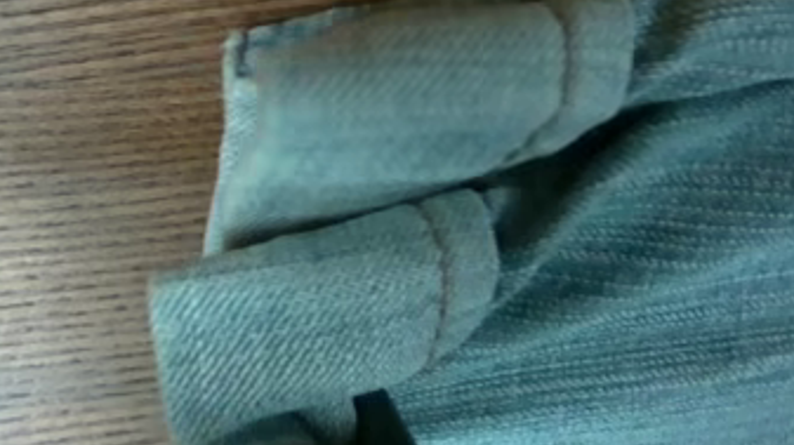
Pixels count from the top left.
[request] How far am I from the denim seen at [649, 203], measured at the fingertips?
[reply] 5.6 cm.
